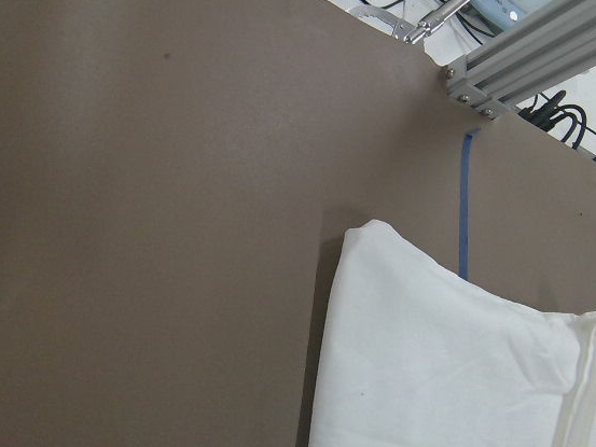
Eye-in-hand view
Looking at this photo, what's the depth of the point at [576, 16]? 366 mm
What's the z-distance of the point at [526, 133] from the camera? 529 mm
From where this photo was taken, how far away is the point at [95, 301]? 261 mm
